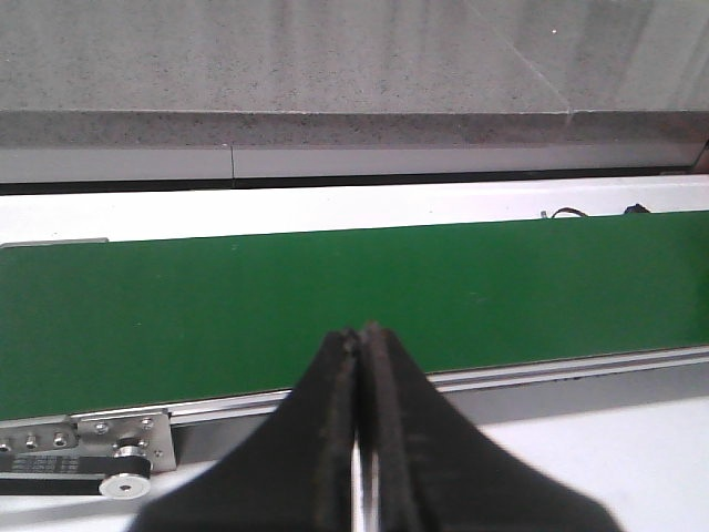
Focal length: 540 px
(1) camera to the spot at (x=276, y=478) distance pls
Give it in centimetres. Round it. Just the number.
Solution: 6
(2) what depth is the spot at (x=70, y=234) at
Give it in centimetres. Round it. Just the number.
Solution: 52
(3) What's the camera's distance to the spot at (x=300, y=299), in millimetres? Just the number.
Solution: 393
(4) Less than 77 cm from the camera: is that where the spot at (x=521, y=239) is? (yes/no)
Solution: Yes
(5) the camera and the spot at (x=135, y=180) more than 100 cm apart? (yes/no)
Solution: No
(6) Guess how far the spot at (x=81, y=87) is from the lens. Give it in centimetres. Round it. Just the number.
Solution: 54
